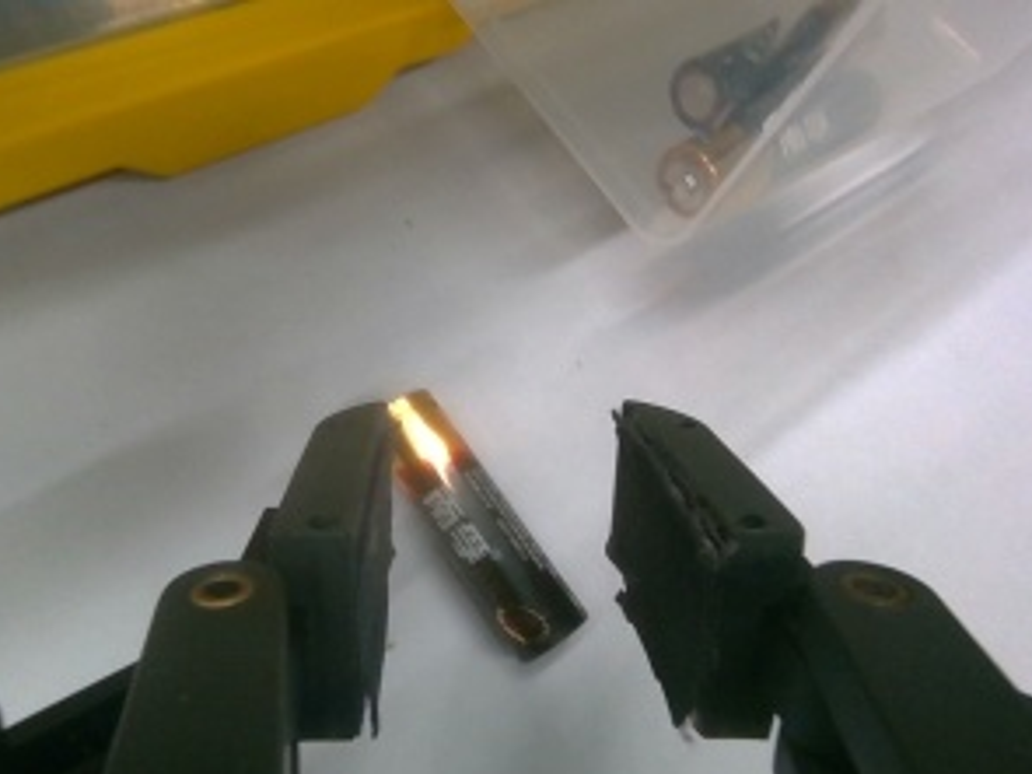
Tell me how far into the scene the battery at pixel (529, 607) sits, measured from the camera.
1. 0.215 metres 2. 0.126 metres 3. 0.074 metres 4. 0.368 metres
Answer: 2
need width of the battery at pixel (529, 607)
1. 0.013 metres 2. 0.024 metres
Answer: 1
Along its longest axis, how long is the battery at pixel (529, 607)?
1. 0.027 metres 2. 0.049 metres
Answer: 2
